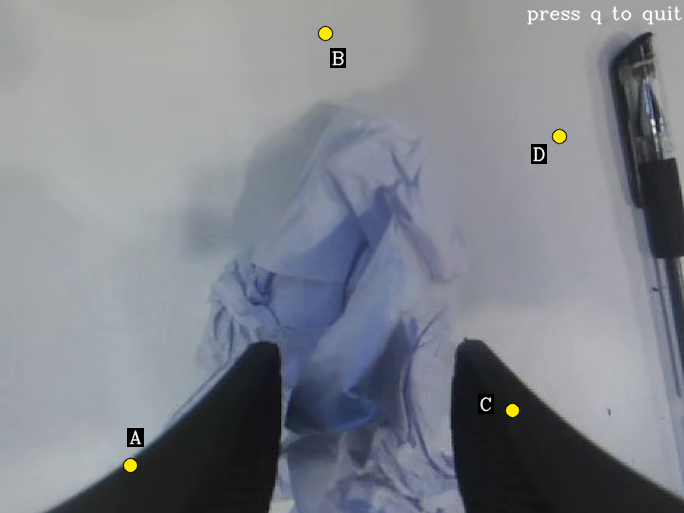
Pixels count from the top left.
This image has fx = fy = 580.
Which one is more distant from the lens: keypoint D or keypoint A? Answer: keypoint D
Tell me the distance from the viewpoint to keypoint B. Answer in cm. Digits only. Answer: 17.3
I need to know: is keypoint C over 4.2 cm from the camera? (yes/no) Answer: yes
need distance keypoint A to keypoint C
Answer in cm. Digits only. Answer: 5.5
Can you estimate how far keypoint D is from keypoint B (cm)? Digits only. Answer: 7.9
